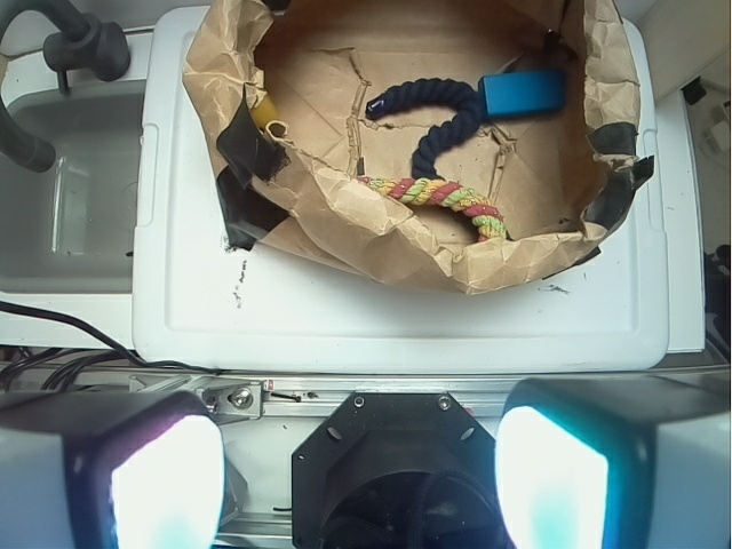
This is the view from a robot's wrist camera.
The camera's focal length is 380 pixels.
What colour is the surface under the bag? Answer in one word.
White
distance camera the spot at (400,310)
29.2cm.
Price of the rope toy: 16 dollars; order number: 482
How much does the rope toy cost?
The rope toy costs 16 dollars.
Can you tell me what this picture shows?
An open brown paper bag patched with black tape sits on a white plastic lid beside a grey sink, holding pieces of rope and a blue block, with parts of a gripper in the foreground.
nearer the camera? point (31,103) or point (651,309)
Point (651,309).
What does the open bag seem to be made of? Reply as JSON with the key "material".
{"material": "paper"}
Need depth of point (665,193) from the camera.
29.3cm.
